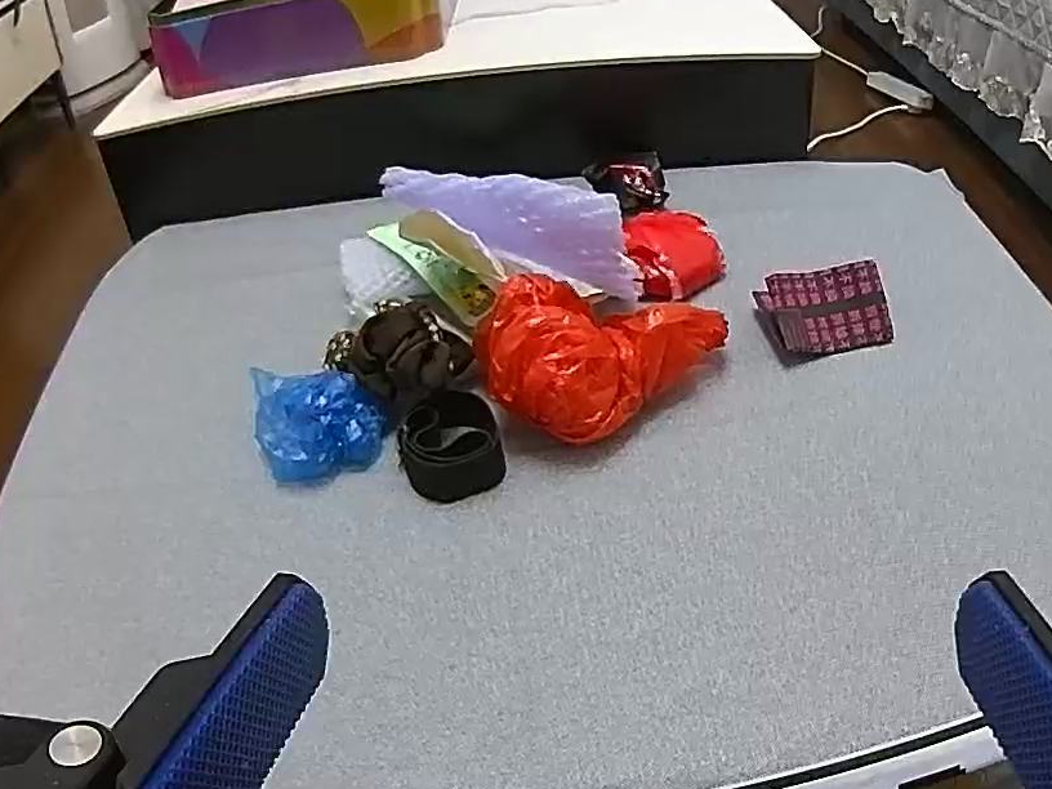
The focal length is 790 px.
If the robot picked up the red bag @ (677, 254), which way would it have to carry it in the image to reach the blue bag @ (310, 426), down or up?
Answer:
down
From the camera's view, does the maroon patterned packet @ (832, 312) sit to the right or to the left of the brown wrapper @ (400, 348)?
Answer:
right
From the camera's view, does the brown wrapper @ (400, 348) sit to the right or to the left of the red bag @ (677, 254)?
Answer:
left
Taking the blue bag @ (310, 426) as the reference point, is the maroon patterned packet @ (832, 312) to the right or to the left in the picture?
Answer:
right
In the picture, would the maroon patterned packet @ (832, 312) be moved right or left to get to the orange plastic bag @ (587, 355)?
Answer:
left
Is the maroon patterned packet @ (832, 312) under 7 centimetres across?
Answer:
yes
